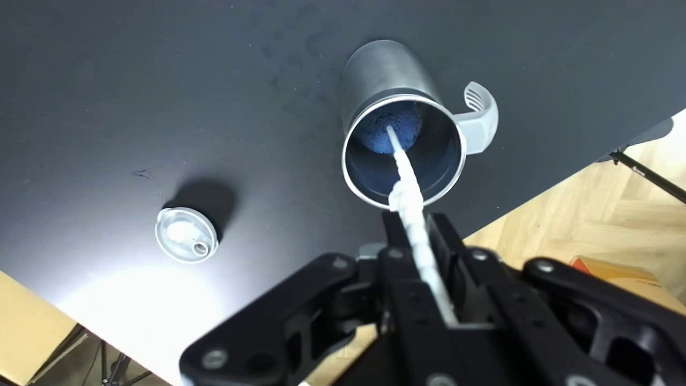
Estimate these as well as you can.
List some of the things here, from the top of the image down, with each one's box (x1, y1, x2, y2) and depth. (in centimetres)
- black tripod: [609, 151, 686, 204], 98.7 cm
- clear plastic lid: [155, 207, 218, 263], 56.2 cm

